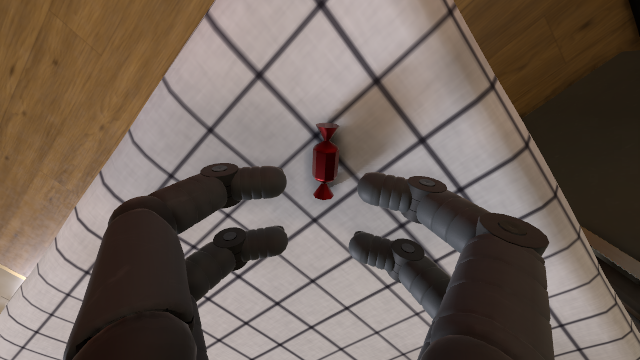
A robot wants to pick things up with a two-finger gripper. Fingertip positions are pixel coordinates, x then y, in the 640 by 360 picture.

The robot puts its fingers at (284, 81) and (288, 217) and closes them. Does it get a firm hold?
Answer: No

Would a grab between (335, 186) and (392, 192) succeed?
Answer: No

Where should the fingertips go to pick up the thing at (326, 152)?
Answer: [[295, 160], [356, 161]]

